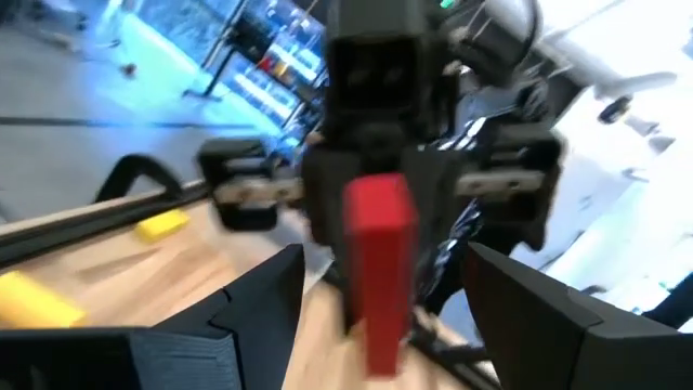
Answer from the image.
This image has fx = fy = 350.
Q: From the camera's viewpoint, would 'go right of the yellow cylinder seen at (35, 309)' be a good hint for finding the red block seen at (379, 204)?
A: Yes
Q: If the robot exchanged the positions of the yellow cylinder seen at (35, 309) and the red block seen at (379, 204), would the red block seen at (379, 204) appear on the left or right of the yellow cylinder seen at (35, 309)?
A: Left
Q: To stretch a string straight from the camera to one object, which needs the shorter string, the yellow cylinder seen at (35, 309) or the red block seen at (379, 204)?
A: The red block
